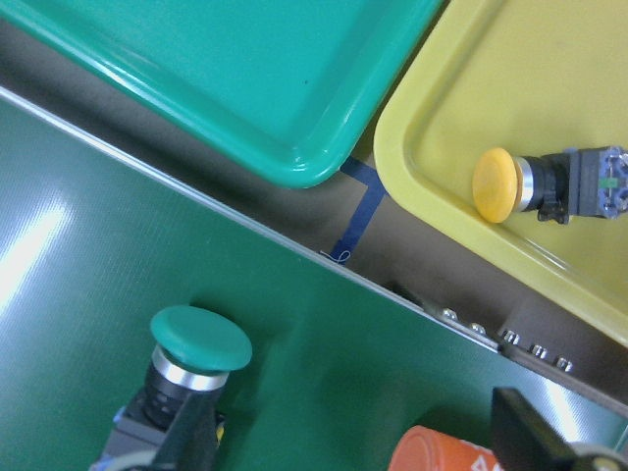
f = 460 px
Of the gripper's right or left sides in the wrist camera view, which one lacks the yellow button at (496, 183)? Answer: left
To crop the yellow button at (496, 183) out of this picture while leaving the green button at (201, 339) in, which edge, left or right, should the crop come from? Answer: right
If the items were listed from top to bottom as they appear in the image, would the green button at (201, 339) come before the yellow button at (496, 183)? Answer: no
